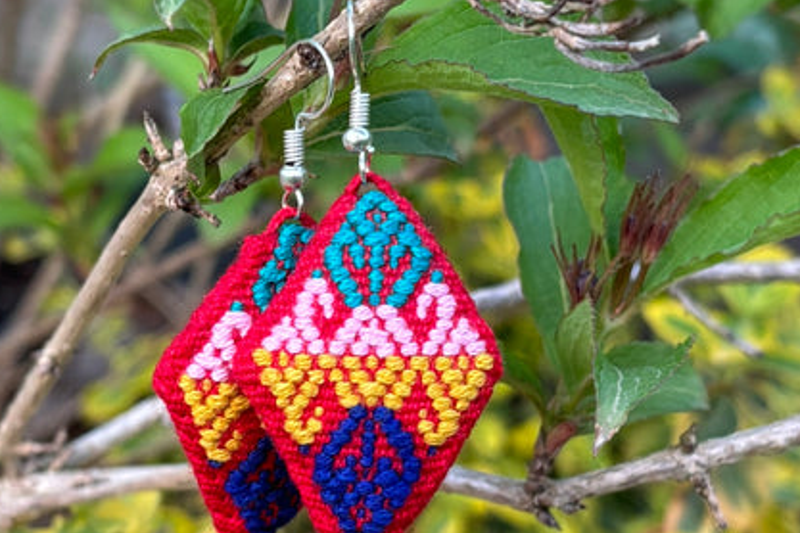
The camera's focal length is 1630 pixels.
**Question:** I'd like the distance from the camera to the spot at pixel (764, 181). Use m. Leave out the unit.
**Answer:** 0.175

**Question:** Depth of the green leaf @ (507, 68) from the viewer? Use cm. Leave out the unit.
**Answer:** 16.0

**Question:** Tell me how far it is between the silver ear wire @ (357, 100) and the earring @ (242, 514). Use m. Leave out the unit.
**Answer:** 0.047

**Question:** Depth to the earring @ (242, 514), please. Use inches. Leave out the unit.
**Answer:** 6.9

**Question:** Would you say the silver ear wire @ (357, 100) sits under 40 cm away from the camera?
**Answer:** yes

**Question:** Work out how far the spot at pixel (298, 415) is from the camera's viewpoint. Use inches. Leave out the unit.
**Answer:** 6.3

